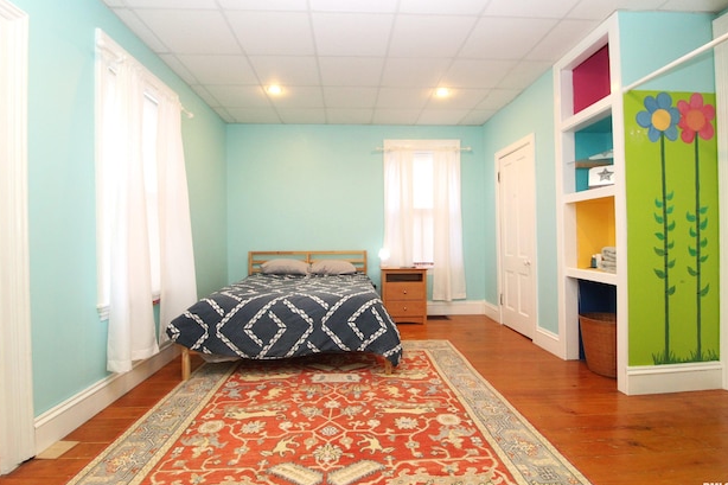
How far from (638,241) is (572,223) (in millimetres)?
654

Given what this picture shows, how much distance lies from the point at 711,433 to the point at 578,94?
254 centimetres

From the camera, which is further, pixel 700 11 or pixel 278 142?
pixel 278 142

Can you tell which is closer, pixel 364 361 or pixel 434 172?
pixel 364 361

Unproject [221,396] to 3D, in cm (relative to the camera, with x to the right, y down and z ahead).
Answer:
(-97, 104, 228)

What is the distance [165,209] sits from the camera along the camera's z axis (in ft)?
8.88

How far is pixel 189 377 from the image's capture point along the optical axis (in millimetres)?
2588

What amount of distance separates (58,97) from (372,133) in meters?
3.39

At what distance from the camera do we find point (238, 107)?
3938 millimetres

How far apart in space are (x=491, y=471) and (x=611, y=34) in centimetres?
289

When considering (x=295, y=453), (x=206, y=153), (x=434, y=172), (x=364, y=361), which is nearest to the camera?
(x=295, y=453)

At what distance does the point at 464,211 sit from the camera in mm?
4722

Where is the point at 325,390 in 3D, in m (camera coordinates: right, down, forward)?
(-0.27, 1.03, 2.36)

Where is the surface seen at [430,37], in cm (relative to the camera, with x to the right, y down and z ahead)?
(51, -157, 260)

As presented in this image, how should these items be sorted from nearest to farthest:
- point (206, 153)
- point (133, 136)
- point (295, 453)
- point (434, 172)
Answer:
1. point (295, 453)
2. point (133, 136)
3. point (206, 153)
4. point (434, 172)

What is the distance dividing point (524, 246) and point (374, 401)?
2463 millimetres

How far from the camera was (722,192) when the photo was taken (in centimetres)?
233

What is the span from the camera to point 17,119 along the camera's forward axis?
1574 millimetres

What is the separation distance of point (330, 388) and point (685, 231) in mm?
2676

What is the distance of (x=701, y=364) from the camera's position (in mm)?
2348

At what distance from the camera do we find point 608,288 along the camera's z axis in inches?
119

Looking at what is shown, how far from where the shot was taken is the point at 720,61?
235 cm
